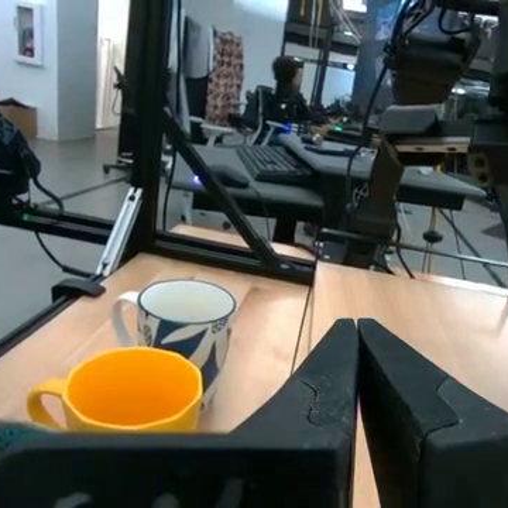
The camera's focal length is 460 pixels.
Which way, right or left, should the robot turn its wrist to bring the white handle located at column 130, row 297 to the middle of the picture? left
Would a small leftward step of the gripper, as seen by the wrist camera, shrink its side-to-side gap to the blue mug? yes
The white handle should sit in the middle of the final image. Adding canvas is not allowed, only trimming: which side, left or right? right
